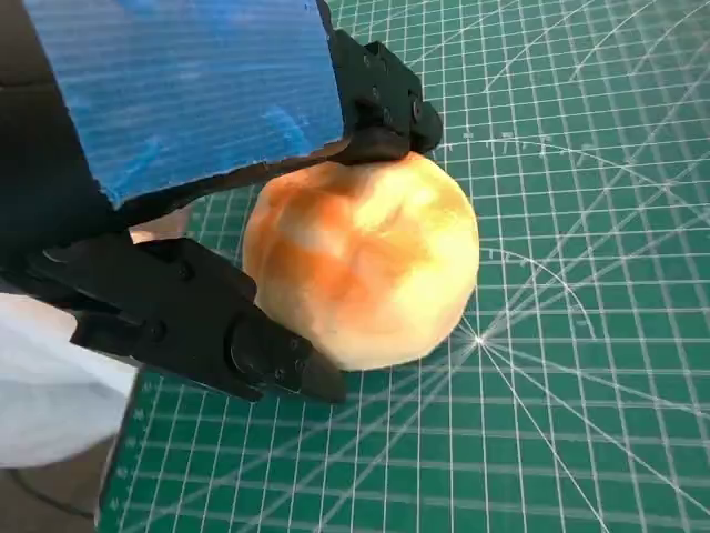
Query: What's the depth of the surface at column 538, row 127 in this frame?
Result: Approximately 0.180 m.
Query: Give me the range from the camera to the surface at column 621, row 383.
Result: Approximately 0.129 m.
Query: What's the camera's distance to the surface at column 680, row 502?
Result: Approximately 0.113 m.
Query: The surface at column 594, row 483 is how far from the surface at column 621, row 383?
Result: Approximately 0.030 m.
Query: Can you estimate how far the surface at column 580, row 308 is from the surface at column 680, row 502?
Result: Approximately 0.058 m.
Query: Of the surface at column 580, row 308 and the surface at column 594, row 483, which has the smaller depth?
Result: The surface at column 594, row 483.
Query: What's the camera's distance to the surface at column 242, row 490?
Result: Approximately 0.141 m.
